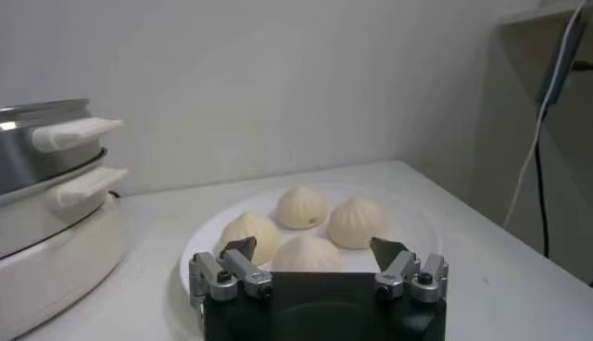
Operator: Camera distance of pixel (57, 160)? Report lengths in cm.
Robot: 30.6
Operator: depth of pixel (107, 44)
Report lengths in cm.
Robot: 56.8
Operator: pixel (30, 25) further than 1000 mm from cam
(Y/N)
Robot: N
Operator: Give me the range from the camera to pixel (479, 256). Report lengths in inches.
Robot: 14.5
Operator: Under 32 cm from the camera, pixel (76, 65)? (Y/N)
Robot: N
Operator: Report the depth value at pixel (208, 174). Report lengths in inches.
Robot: 26.8
